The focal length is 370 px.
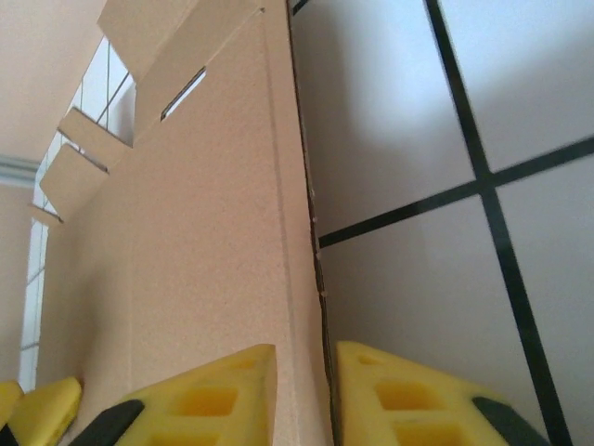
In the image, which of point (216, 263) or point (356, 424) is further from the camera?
point (216, 263)

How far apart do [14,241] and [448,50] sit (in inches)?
30.83

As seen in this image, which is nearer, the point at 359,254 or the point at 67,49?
the point at 359,254

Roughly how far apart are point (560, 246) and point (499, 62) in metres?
0.05

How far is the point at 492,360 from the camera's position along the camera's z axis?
3.35 inches

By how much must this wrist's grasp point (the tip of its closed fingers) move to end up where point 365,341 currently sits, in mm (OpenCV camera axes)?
(19, 0, 18)

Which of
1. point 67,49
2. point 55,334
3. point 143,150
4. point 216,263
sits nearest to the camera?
point 216,263

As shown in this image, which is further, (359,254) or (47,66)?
(47,66)

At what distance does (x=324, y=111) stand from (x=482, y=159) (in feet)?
0.20

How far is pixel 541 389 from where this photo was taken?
7.8 cm

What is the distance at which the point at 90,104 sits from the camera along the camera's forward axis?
40.2 centimetres

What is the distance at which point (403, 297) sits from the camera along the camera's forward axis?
0.10m

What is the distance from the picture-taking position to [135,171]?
0.27m

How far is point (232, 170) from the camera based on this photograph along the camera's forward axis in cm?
17.5

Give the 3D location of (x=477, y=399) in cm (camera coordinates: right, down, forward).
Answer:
(3.1, 3.0, 6.3)

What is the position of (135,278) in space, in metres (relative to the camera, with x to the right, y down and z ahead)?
(-0.109, 0.035, 0.248)

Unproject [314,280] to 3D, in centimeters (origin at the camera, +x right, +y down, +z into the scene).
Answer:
(0.6, 1.8, 12.1)

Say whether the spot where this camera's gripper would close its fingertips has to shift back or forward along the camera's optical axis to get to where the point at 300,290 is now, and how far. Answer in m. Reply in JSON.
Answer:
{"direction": "forward", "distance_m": 0.035}

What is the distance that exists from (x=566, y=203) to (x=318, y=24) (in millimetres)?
109

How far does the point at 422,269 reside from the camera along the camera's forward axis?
0.329ft

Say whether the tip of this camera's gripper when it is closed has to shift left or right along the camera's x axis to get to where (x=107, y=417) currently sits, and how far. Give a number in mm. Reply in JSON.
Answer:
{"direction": "left", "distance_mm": 34}

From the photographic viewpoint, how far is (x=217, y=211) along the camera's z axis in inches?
7.12

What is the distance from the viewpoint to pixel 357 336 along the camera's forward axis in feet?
0.37

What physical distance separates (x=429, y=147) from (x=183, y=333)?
155 mm

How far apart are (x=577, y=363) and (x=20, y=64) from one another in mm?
610

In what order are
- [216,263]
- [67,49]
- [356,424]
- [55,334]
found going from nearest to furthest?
[356,424], [216,263], [55,334], [67,49]

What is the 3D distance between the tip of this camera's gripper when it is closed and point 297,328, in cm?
3.6
